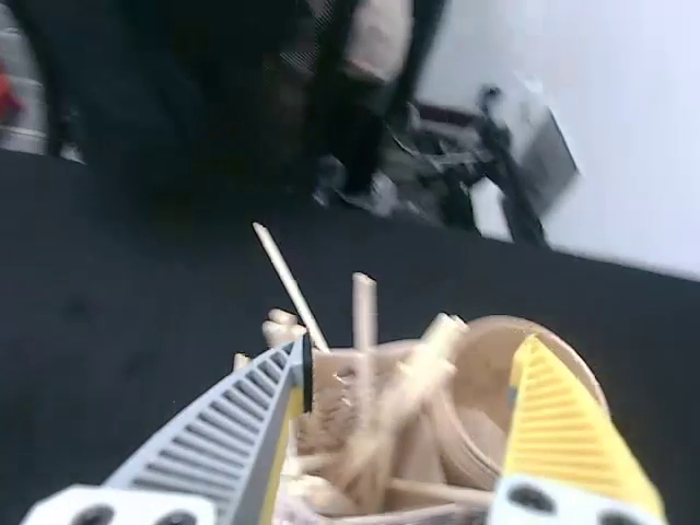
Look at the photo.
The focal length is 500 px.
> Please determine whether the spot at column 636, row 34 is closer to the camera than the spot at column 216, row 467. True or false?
false
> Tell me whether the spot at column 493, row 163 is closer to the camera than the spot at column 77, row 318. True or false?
false
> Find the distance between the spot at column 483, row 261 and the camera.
approximately 51.5 cm
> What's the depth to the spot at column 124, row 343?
approximately 38.9 cm
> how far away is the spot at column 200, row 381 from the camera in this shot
approximately 38.3 cm
